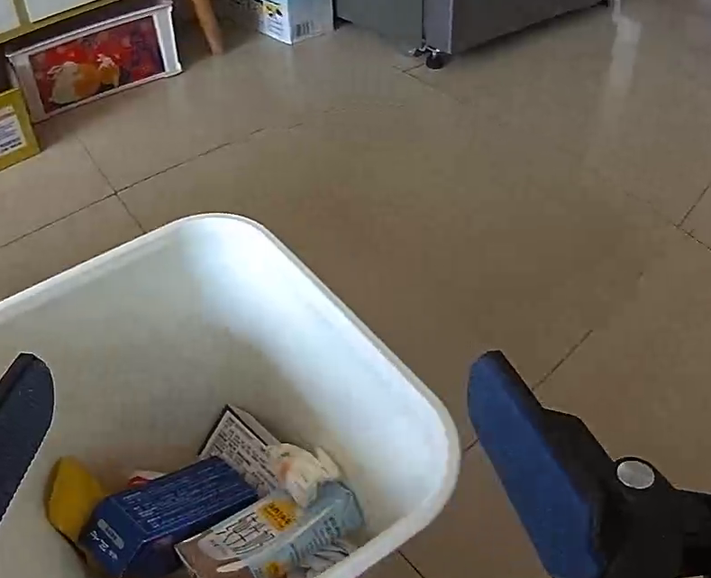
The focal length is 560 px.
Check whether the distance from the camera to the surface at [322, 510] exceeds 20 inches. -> No
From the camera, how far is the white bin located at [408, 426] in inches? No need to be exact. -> About 10 inches
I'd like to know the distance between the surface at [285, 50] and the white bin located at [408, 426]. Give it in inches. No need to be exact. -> About 40 inches
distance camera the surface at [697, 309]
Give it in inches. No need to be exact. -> About 24 inches
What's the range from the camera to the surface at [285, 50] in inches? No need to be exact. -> About 43 inches
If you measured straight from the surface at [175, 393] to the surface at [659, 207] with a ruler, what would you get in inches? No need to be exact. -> About 28 inches
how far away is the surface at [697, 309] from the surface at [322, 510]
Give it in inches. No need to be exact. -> About 21 inches
